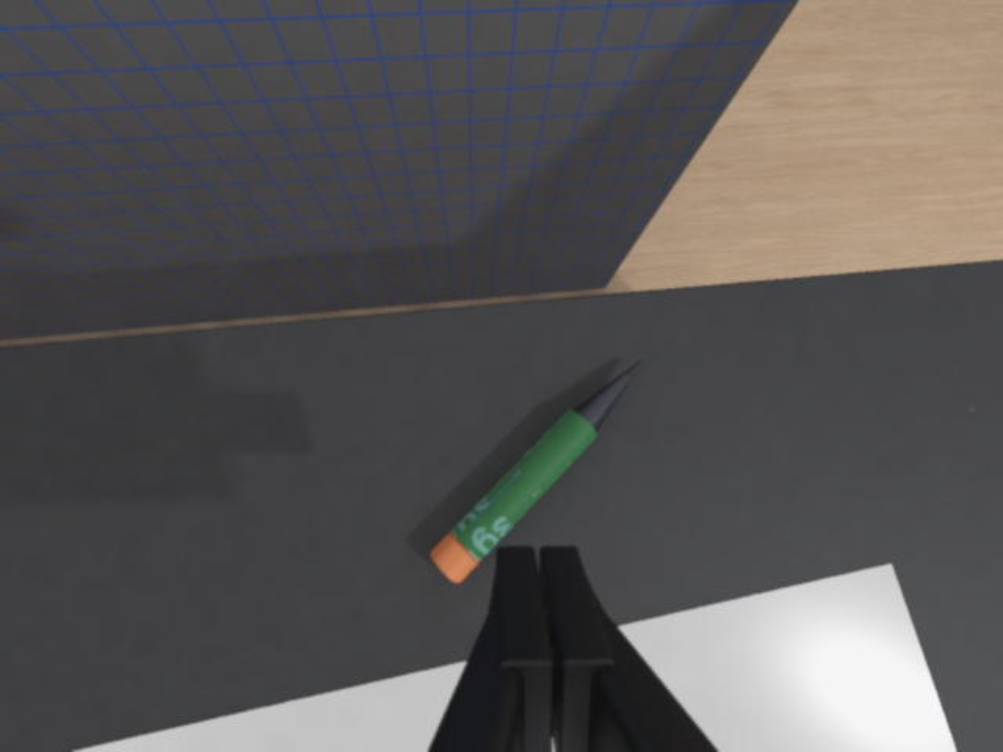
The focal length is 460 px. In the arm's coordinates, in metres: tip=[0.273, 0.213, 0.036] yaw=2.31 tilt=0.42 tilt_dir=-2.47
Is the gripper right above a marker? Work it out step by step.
Marker: at (527, 481)
Where the gripper would land: (506, 536)
Offset right in the picture ≈ 0.007 m
Offset up in the picture ≈ 0.023 m
Picture right, in the arm's axes = (cos(yaw), sin(yaw)) = (cos(2.31), sin(2.31)) = (-0.674, 0.739)
Picture up, in the arm's axes = (-sin(yaw), cos(yaw)) = (-0.739, -0.674)
Move = offset right × picture right + offset up × picture up = 0.007 × (-0.674, 0.739) + 0.023 × (-0.739, -0.674) = (-0.022, -0.010) m
Goal = tip + move = (0.273, 0.213) + (-0.022, -0.010) = (0.251, 0.203) m
Distance to move = √((-0.022)² + (-0.010)²) = 0.024 m
Lined up (within 0.02 m)? 0.024 ≥ 0.02, so no
